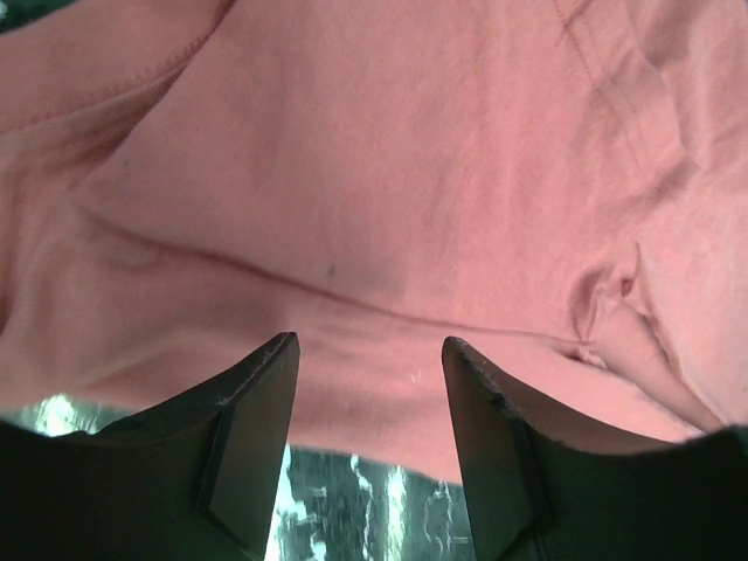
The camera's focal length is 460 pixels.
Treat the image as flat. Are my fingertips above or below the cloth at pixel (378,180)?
below
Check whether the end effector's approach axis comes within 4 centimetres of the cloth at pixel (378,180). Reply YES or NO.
YES
